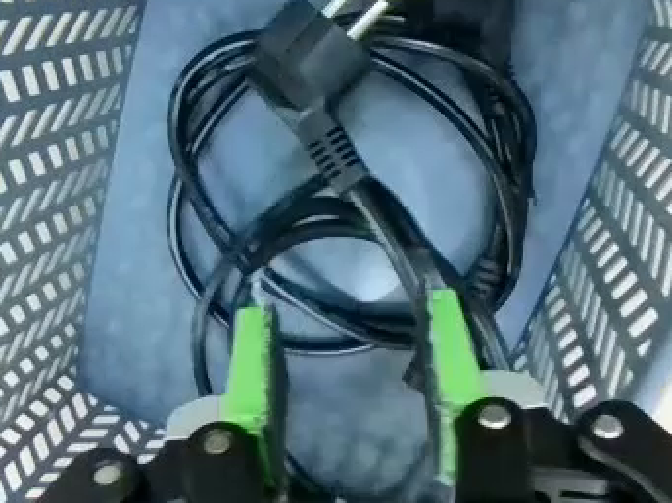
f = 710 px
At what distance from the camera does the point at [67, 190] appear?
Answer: 0.283 m
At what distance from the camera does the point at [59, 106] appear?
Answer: 0.252 m
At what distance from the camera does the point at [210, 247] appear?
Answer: 0.322 m
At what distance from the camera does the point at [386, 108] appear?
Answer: 0.285 m
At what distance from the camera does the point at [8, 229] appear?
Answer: 0.249 m
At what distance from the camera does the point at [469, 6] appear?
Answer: 0.229 m
